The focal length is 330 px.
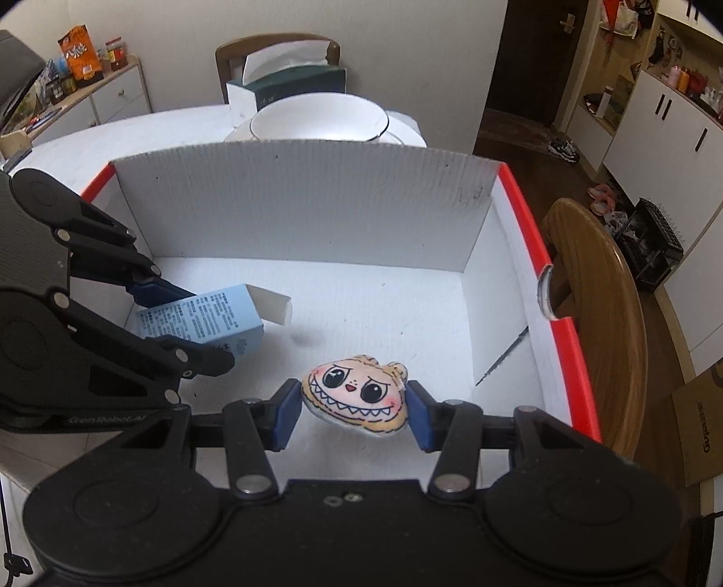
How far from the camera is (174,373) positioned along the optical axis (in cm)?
12.9

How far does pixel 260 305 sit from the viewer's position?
0.198 m

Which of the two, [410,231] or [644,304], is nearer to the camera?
[410,231]

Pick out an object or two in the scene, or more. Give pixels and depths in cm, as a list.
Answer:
- carton (204,323): 17.1 cm
- box (298,203): 22.3 cm
- wooden chair (597,316): 26.7 cm

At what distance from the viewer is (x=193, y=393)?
0.203 metres

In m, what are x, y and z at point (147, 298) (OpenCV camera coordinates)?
(-0.111, -0.006, 0.158)

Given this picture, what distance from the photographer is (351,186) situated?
211 mm

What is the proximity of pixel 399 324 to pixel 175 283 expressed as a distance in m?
0.185

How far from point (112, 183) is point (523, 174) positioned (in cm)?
213.2

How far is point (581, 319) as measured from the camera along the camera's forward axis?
29.6 centimetres

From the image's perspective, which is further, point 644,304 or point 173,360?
point 644,304

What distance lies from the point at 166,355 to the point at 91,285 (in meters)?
0.123

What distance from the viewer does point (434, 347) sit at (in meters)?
0.232

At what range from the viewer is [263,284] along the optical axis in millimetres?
257

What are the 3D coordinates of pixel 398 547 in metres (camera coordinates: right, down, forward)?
(0.007, 0.036, 0.042)

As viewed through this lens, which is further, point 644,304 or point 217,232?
point 644,304

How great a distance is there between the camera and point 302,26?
0.794 meters

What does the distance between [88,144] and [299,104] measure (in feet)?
1.661
